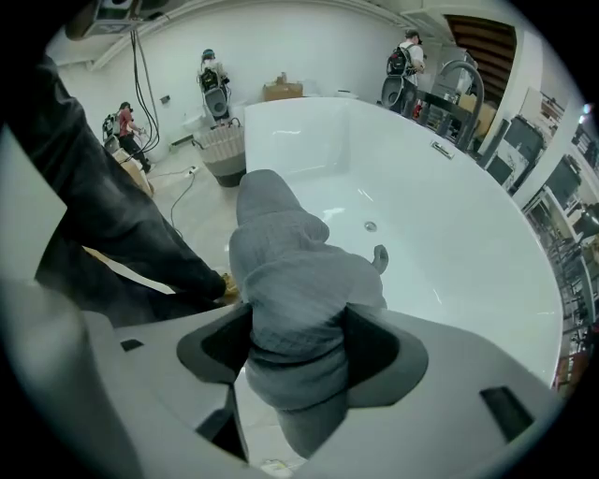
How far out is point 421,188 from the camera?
0.483 metres

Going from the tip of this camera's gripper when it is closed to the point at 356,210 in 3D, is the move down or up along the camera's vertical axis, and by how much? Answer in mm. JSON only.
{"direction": "up", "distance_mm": 197}

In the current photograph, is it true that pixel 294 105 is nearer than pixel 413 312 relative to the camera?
No

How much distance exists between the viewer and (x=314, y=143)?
2.621 ft

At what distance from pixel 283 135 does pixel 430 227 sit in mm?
896

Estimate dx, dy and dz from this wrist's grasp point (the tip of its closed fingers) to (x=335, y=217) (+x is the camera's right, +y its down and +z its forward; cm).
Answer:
(19.2, -15.5, 61.9)

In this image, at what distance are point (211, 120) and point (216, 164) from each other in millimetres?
2481

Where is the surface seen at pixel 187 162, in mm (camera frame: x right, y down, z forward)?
(-1561, -1038, 1528)

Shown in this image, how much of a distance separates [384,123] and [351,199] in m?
0.452

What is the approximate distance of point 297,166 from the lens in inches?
33.36

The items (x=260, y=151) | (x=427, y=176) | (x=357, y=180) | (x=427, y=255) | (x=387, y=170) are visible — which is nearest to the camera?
(x=427, y=176)

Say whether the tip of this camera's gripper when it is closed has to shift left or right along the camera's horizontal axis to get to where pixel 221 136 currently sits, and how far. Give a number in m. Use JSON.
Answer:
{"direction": "left", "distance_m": 0.634}

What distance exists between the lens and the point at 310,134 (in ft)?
2.506

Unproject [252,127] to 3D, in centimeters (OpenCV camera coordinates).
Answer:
(-26.1, -59.6, 63.9)

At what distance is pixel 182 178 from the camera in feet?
4.200

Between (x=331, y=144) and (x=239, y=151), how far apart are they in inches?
24.61

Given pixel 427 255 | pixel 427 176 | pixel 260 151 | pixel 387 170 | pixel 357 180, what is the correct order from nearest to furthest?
pixel 427 176
pixel 427 255
pixel 387 170
pixel 260 151
pixel 357 180

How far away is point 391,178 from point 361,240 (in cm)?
36.2

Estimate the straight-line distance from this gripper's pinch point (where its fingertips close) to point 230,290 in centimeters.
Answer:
60.7

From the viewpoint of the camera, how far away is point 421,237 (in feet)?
1.739

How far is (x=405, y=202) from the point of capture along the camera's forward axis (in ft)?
1.897

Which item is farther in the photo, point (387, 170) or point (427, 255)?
point (387, 170)

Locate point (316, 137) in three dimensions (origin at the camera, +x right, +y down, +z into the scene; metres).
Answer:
(0.105, -0.625, 0.785)

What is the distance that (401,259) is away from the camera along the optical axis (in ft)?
1.936

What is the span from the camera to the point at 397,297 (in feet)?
1.676

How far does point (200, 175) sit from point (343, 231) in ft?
4.992

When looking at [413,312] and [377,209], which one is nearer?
[413,312]
